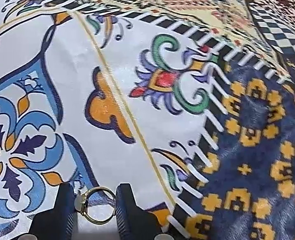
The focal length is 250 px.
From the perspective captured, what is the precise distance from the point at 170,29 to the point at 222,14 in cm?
7.3

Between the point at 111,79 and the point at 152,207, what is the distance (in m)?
0.069

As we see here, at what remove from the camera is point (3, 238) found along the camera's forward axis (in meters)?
0.102

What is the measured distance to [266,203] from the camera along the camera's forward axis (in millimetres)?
103

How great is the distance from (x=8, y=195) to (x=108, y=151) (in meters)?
0.058

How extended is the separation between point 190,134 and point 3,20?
0.131 metres

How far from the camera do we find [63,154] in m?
0.125

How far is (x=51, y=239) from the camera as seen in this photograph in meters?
0.075

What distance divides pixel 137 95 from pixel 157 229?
0.071m

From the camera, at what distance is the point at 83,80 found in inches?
5.19

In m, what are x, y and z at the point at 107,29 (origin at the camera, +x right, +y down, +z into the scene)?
(-0.021, -0.051, 0.137)

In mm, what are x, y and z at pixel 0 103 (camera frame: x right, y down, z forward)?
(-83, -10, 127)

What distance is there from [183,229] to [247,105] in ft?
0.257

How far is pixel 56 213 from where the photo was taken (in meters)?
0.089

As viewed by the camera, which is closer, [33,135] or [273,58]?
[33,135]

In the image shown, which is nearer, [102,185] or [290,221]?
[290,221]

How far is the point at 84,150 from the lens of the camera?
0.126 metres

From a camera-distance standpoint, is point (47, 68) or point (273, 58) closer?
point (47, 68)

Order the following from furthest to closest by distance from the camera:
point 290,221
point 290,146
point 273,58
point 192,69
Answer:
1. point 273,58
2. point 192,69
3. point 290,146
4. point 290,221

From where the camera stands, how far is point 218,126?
13.5cm

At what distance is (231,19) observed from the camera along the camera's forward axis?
0.197 meters

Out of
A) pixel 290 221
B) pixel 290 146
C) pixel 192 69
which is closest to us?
pixel 290 221

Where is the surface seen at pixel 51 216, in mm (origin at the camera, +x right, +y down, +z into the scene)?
(-35, 37, 87)
